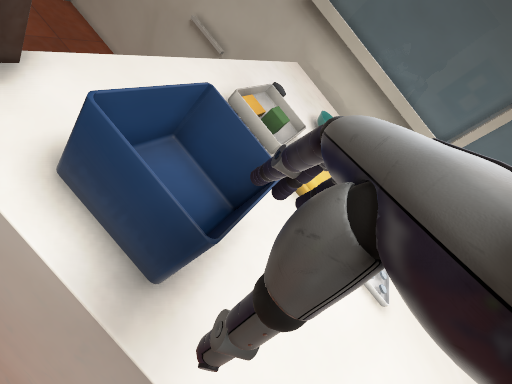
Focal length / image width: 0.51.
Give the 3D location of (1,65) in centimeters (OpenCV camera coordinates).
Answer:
(-27.7, -13.8, 29.2)

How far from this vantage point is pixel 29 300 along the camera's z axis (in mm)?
283

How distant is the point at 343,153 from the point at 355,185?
0.01 meters

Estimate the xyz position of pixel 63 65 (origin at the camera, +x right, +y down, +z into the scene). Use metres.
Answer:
(-0.250, -0.164, 0.347)

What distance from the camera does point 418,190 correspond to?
0.06 m

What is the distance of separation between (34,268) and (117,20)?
1987 mm

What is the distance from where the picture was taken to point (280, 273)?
0.306 ft

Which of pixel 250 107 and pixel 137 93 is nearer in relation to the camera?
pixel 137 93

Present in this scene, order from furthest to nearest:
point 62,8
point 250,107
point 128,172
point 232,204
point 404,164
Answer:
point 62,8 > point 250,107 > point 232,204 > point 128,172 > point 404,164

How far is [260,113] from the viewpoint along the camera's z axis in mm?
630

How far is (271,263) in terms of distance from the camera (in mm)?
98

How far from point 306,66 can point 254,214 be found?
3.795ft

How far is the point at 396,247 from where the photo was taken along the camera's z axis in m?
0.06

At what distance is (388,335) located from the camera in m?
0.54

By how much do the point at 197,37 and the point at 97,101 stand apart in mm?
1549

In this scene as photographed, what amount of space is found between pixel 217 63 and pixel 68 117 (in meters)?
0.44

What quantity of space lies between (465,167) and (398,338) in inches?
25.06

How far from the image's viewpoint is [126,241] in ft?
0.86

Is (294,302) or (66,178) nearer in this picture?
(294,302)

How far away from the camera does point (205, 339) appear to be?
13.7cm

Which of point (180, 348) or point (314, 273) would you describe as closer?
point (314, 273)

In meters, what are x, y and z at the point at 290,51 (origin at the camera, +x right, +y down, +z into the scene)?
(0.175, -0.713, 1.359)

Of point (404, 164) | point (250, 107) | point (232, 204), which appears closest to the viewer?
point (404, 164)
